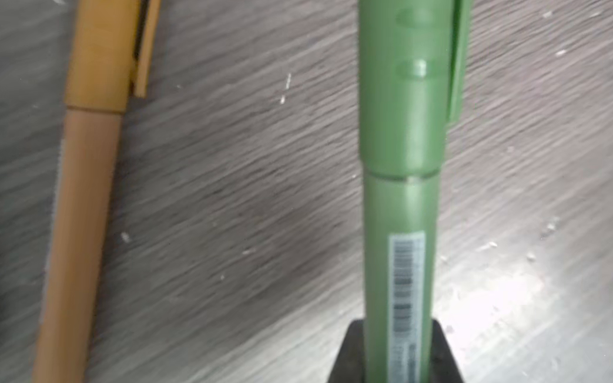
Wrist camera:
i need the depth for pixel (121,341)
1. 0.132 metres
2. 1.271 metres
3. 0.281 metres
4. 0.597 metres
1
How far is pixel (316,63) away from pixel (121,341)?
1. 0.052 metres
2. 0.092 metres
2
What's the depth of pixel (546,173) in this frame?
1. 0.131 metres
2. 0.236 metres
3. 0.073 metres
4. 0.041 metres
1
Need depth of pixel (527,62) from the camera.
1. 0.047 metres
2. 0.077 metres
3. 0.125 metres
3
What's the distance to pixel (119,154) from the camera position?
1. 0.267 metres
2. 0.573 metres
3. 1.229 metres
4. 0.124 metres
4
